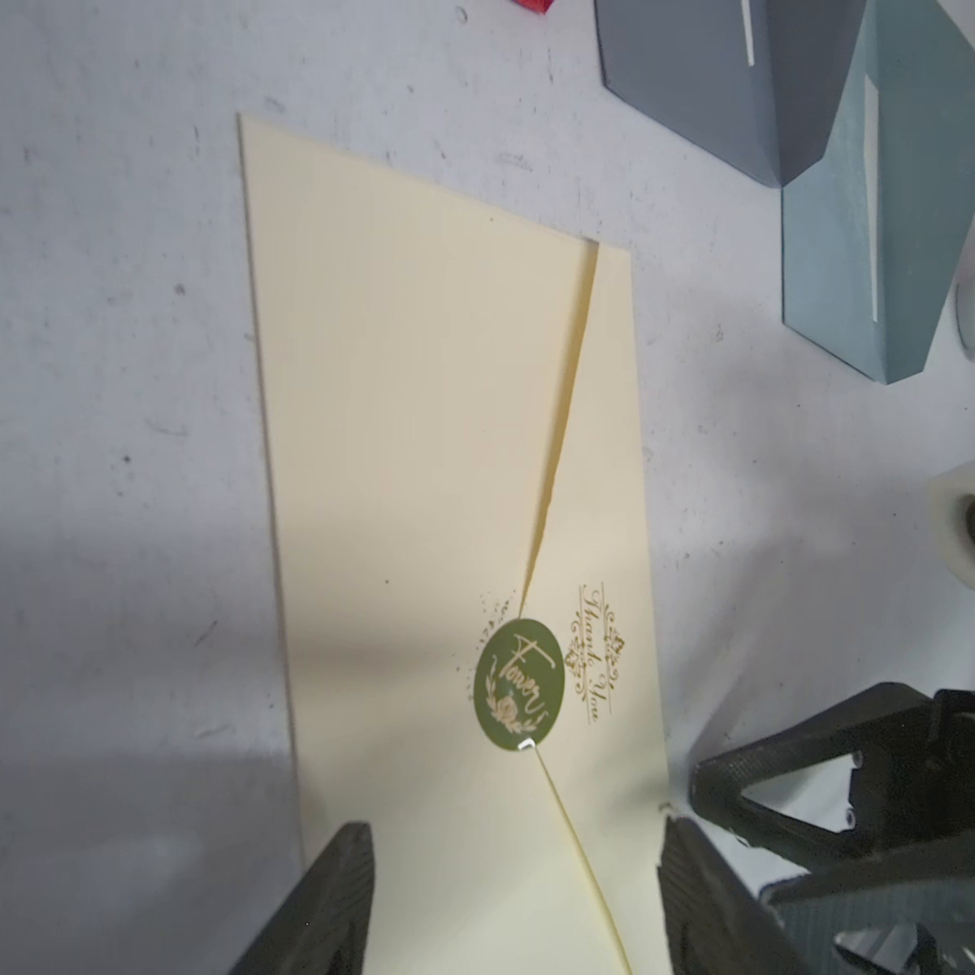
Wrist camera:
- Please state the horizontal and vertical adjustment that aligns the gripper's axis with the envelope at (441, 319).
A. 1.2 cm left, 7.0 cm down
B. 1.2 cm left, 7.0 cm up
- B.
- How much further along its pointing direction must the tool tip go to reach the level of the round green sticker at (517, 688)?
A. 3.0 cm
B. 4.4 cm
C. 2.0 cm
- B.
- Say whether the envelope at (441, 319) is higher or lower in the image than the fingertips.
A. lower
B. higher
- B.
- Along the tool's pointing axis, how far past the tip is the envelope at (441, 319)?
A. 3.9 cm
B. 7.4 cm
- B.
